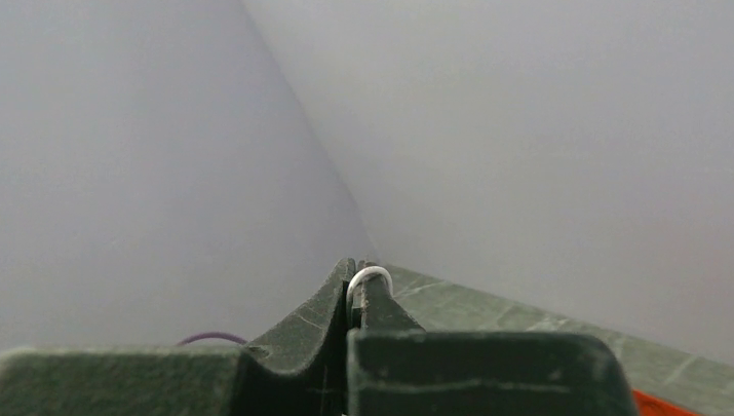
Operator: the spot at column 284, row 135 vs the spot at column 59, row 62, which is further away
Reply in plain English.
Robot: Of the spot at column 284, row 135 and the spot at column 59, row 62, the more distant from the viewpoint is the spot at column 284, row 135.
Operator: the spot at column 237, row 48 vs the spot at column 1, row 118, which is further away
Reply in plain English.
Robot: Of the spot at column 237, row 48 and the spot at column 1, row 118, the more distant from the viewpoint is the spot at column 237, row 48.
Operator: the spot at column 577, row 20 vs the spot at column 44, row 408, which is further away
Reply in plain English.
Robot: Of the spot at column 577, row 20 and the spot at column 44, row 408, the more distant from the viewpoint is the spot at column 577, row 20.
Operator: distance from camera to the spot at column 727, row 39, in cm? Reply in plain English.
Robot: The scene depth at the spot at column 727, row 39 is 37.7cm.
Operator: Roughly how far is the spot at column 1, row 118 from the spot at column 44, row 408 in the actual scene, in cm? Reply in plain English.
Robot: The distance separating the spot at column 1, row 118 and the spot at column 44, row 408 is roughly 75.8cm.
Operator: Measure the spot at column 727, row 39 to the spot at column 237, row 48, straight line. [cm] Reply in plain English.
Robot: The direct distance between the spot at column 727, row 39 and the spot at column 237, row 48 works out to 71.0cm.
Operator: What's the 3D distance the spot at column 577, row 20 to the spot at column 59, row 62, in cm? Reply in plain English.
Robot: In the real scene, the spot at column 577, row 20 and the spot at column 59, row 62 are separated by 68.3cm, point to point.
